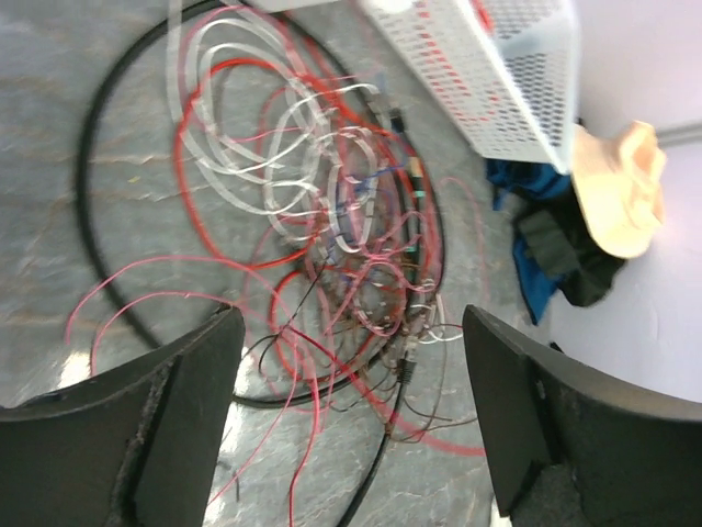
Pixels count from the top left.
Q: does the gripper need to shift right to line up with the white perforated basket at x=502, y=79
A: yes
Q: How far does the white perforated basket at x=502, y=79 lie from the point of view of this shot? A rough figure will do.
A: approximately 39 cm
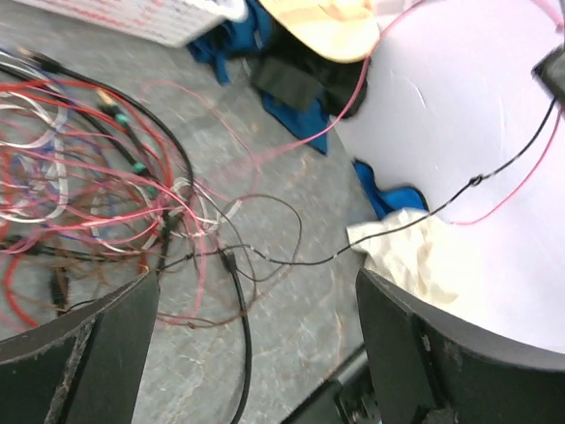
Q: does the gripper need to shift right to line up with the white basket at x=170, y=23
A: no
Q: How far does the white basket at x=170, y=23 lie from the point of view of this shot? A rough figure will do.
A: approximately 45 cm
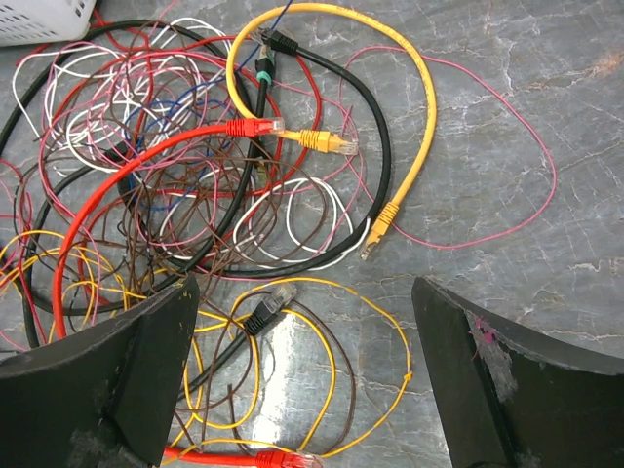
Q: does the gripper need to shift right to line up with the yellow plug at x=382, y=223
A: yes
Q: How far does the white perforated basket at x=29, y=21 lie from the point of view of this shot? A rough figure will do.
A: approximately 36 cm
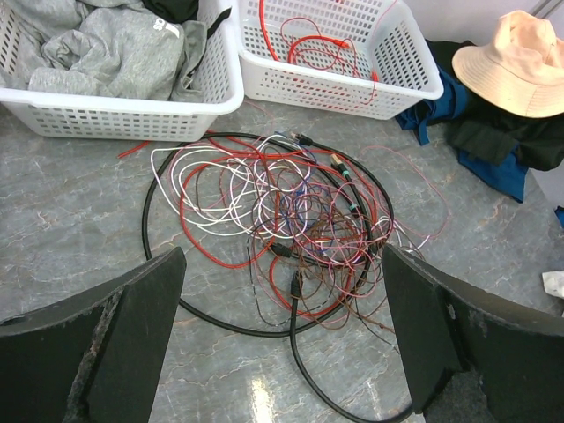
Q: does the gripper need to shift right to line up with the white basket at x=54, y=115
A: no
Q: How far does the white basket at x=54, y=115 lie from the point of view of this shot? A rough figure will do.
A: approximately 35 cm
